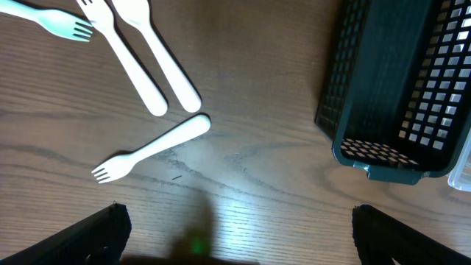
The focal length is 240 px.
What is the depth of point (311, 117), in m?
0.300
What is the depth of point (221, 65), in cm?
27.7
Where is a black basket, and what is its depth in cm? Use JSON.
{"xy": [397, 87], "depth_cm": 29.4}
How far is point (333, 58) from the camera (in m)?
0.272
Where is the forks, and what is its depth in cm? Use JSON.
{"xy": [151, 147], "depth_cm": 29.2}
